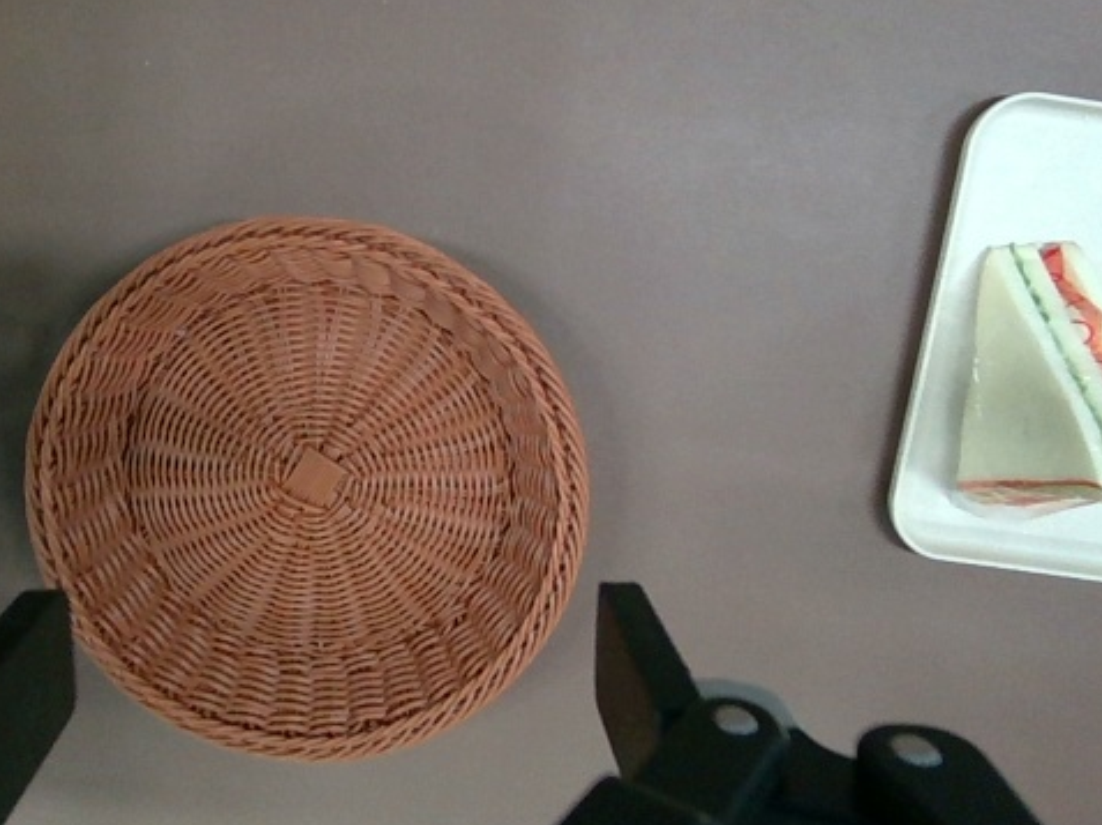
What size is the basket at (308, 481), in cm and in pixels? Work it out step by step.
Actual size ≈ 29.0 cm
Opposite edges: (26, 488), (585, 488)
Size in pixels = 585 − 26 = 559 px
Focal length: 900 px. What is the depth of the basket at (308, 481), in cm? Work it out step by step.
Depth = focal length × actual size ÷ size in pixels = 900 × 29.0 ÷ 559 = 46.7 cm
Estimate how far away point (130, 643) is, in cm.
48.4
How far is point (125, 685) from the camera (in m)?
0.477
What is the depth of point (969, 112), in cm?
49.1
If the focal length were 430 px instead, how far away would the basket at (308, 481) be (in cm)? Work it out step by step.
Depth = focal length × actual size ÷ size in pixels = 430 × 29.0 ÷ 559 = 22.3 cm
